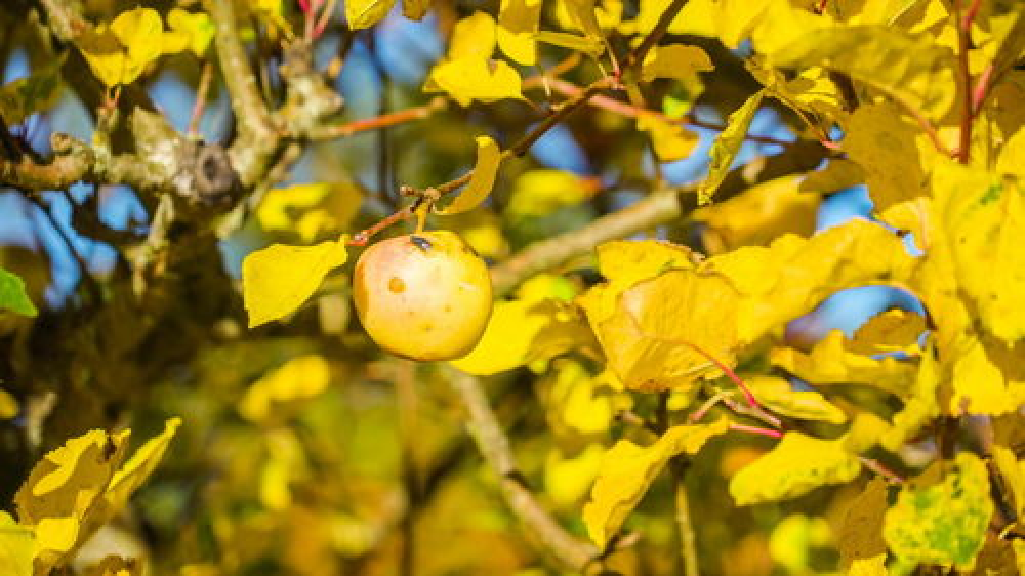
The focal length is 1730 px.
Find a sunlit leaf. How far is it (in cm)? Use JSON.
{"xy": [880, 62], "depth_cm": 60.7}
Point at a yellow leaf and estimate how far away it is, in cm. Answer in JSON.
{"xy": [808, 271], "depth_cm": 62.7}
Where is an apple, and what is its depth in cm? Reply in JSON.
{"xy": [423, 296], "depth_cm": 71.5}
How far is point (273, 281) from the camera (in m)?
0.692
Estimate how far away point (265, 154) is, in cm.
94.4
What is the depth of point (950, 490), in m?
0.620
